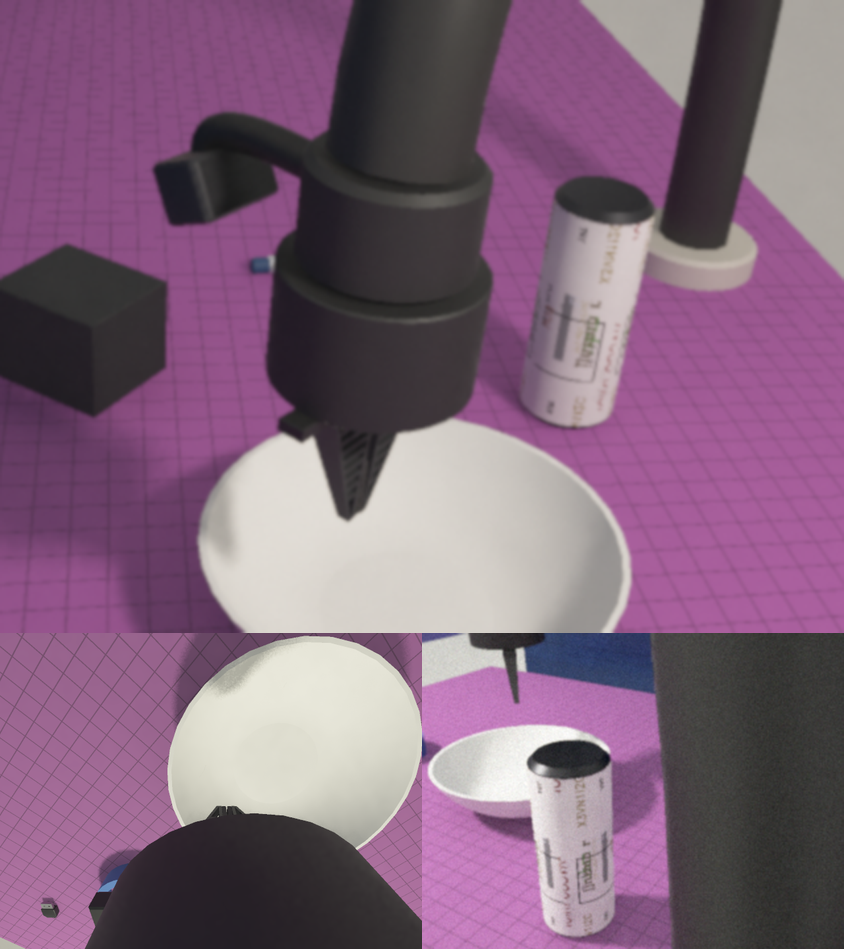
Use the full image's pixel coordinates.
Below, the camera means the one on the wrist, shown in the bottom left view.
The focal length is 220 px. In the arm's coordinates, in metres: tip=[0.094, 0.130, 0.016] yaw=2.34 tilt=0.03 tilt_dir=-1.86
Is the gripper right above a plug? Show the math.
Plug: pixel (49, 910)
Where the gripper would land: (221, 765)
Offset right in the picture: about -0.216 m
Offset up in the picture: about -0.194 m
Picture right, in the arm's axes = (cos(yaw), sin(yaw)) = (cos(2.34), sin(2.34)) = (-0.696, 0.718)
Picture up, in the arm's axes = (-sin(yaw), cos(yaw)) = (-0.718, -0.696)
Move = offset right * picture right + offset up * picture up = -0.216 * (-0.696, 0.718) + (-0.194) * (-0.718, -0.696) = (0.290, -0.020) m
New position = tip + move = (0.094, 0.130) + (0.290, -0.020) = (0.384, 0.110) m
Distance to move = sqrt(0.290^2 + (-0.020)^2) = 0.291 m
Lined up (within 0.02 m)? 0.291 >= 0.02, so no
